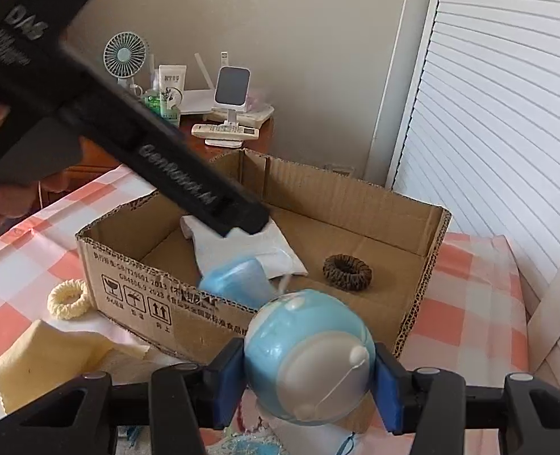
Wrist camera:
<question>For this photo, is the surface at <88, 306> or the surface at <74, 221> closer to the camera? Tell me briefly.</question>
<answer>Going with the surface at <88, 306>.</answer>
<question>camera to the surface at <5, 329> longer than camera to the surface at <162, 0>?</question>
<answer>no</answer>
<question>Where along the depth axis is the surface at <54, 3>, counting from the camera in m? Tell me briefly.</question>
<answer>Close to 0.107 m.</answer>
<question>Give me the range from the camera to the surface at <70, 12>. Use m. Tell me briefly.</question>
<answer>Estimated at 0.113 m.</answer>
<question>Where along the depth axis is the surface at <496, 34>, counting from the camera in m? Answer in a sentence.</question>
<answer>It's roughly 0.584 m from the lens.</answer>
<question>How far are the surface at <74, 221> and the surface at <5, 329> from each other in m? Tell me briefly.</question>
<answer>Just about 0.175 m.</answer>
<question>In the actual world, the surface at <54, 3> is how far from the surface at <70, 12> in m? Tell me briefly.</question>
<answer>0.007 m</answer>
